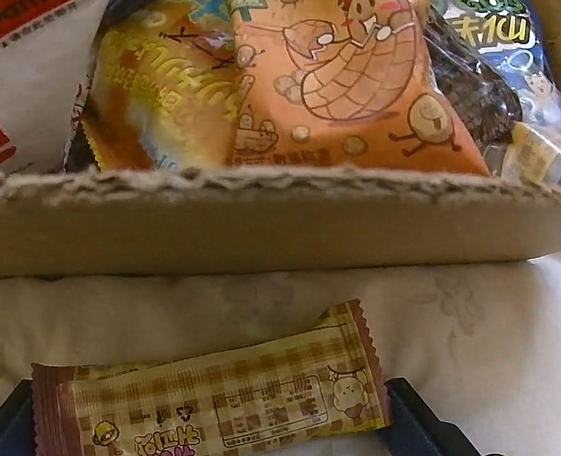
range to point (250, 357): 8 centimeters
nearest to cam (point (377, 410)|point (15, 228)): point (15, 228)
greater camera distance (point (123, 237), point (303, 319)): point (303, 319)
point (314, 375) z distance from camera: 8 centimeters
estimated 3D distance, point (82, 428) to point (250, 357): 4 centimeters
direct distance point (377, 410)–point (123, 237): 6 centimeters
